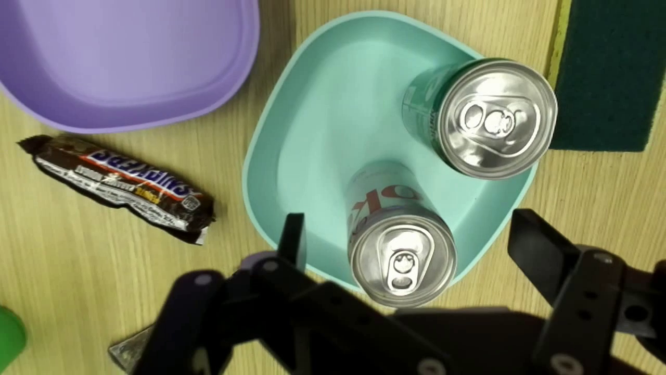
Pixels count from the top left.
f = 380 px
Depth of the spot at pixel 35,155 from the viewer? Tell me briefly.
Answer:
I'd say 10.5 inches.
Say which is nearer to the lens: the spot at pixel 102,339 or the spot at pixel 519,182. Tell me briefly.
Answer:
Pretty sure it's the spot at pixel 519,182.
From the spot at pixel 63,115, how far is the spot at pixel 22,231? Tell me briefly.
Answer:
About 4.7 inches.
